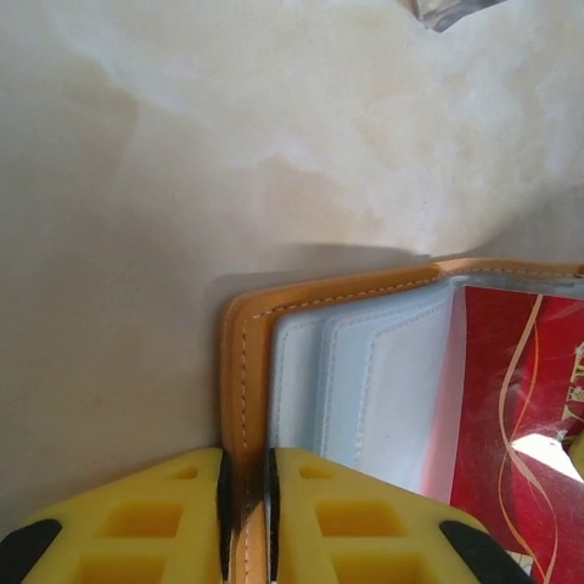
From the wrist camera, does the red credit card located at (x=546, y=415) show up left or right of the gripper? Hmm, right.
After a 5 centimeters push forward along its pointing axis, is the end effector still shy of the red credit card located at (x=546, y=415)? no
